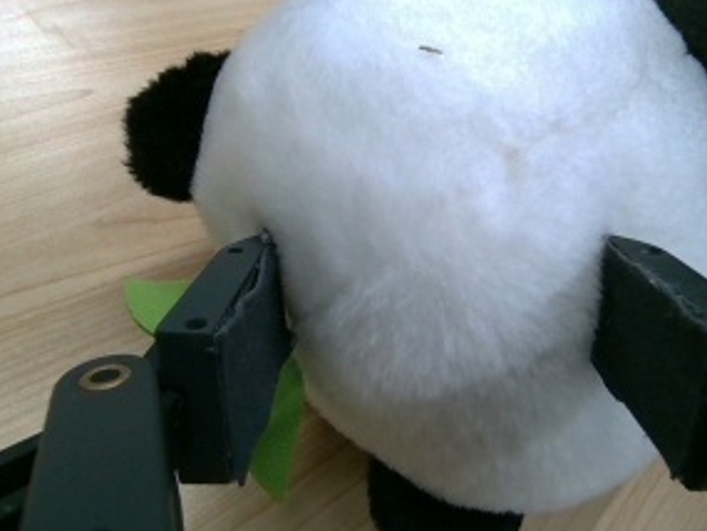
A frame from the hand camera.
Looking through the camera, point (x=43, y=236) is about 16 centimeters away.
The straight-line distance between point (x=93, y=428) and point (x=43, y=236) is 12 centimeters.
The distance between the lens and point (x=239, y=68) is 11 centimeters.
